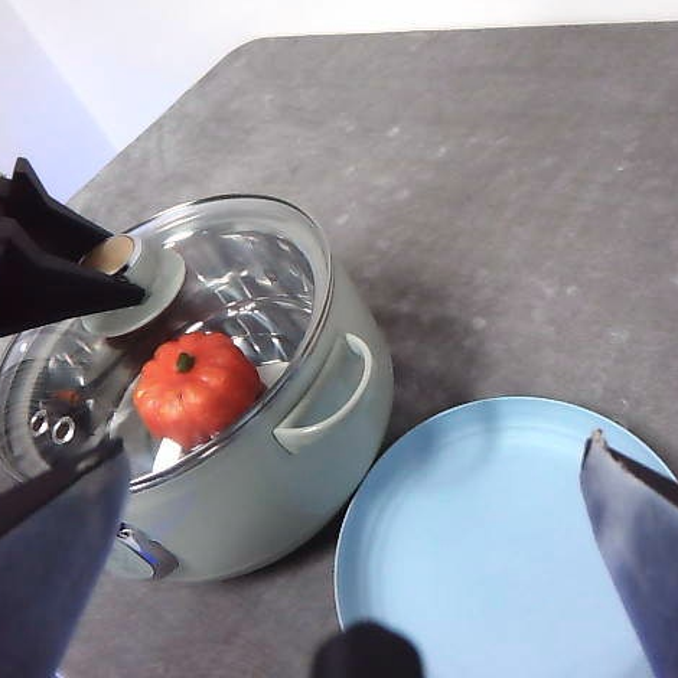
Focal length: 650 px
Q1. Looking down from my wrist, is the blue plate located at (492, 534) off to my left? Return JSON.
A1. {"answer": false}

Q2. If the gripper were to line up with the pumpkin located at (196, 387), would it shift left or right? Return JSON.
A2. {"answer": "left"}

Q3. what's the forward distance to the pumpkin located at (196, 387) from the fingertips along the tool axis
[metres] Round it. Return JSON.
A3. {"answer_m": 0.26}

